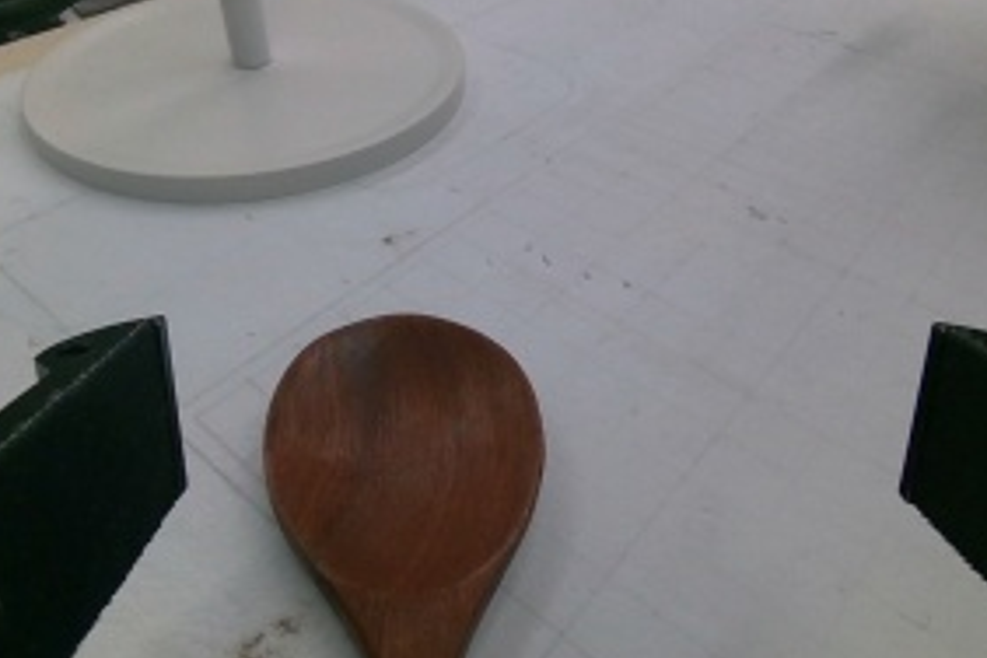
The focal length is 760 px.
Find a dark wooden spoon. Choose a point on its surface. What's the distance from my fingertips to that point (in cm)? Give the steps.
Where the fingertips would meet: at (530, 358), depth: about 11.4 cm
Dark wooden spoon: at (407, 425), depth: about 20.7 cm
Ahead = object depth - fingertip depth = 20.7 - 11.4 = 9.3 cm
Right of the fingertips: about -2.5 cm
Down from the fingertips: about 2.4 cm
Total distance = sqrt(ahead^2 + right^2 + down^2) = sqrt(9.3^2 + (-2.5)^2 + 2.4^2) = 9.9 cm
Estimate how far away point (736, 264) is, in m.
0.278
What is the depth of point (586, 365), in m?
0.239
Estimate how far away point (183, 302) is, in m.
0.258
